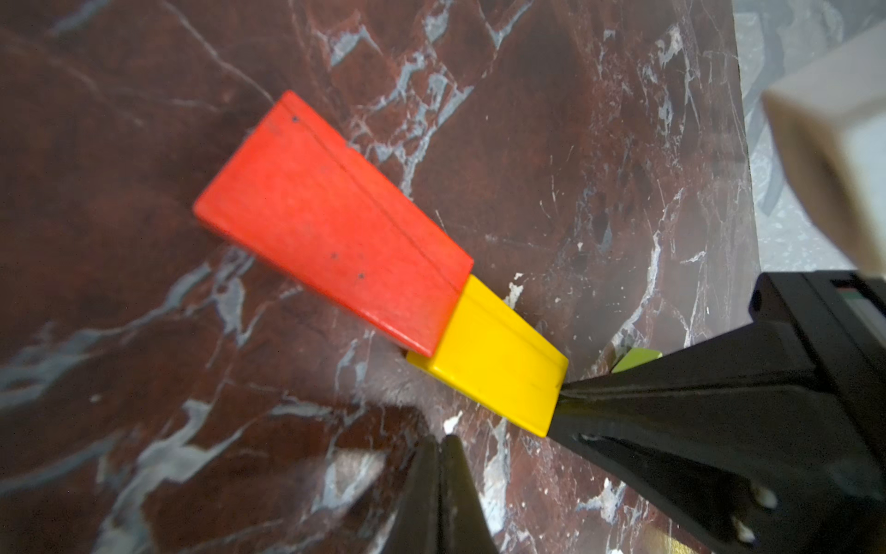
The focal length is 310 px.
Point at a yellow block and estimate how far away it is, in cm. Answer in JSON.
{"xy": [493, 358], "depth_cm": 9.6}
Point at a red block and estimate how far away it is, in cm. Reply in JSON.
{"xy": [300, 201], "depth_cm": 6.4}
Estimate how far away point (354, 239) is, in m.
0.07
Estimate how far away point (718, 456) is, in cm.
8.2
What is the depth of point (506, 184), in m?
0.12
